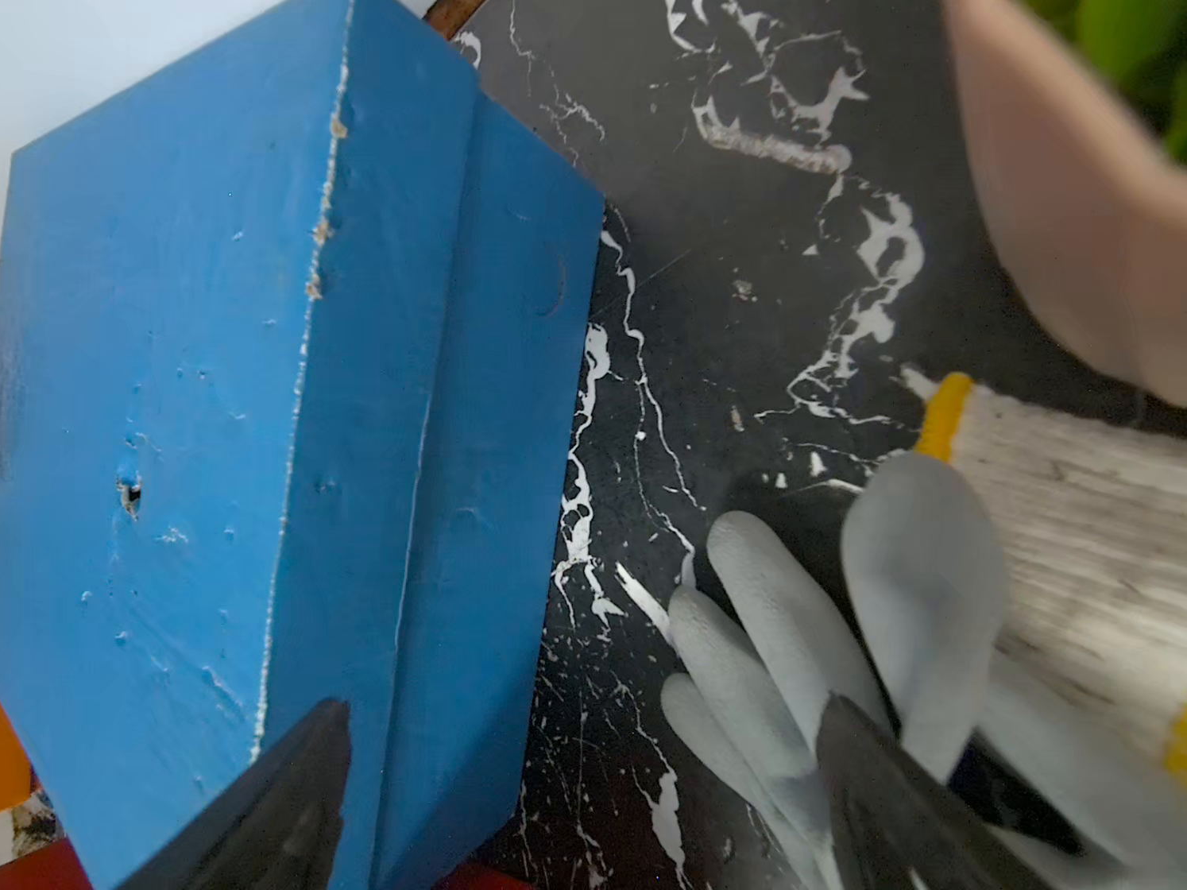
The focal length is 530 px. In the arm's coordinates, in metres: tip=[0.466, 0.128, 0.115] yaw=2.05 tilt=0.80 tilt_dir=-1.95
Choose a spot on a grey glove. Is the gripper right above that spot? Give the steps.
Grey glove: pixel (797, 637)
Where the gripper would land: (736, 628)
Gap right in the picture ~ 0.019 m
Gap up in the picture ~ 0.001 m
Picture right, in the arm's axes = (cos(yaw), sin(yaw)) = (cos(2.05), sin(2.05)) = (-0.461, 0.887)
Picture up, in the arm's axes = (-sin(yaw), cos(yaw)) = (-0.887, -0.461)
Move = gap right * picture right + gap up * picture up = 0.019 * (-0.461, 0.887) + 0.001 * (-0.887, -0.461) = (-0.010, 0.016) m
Goal = tip + move = (0.466, 0.128) + (-0.010, 0.016) = (0.456, 0.144) m
Distance to move = sqrt((-0.010)**2 + 0.016**2) = 0.019 m
Lined up (within 0.02 m)? 0.019 < 0.02, so yes
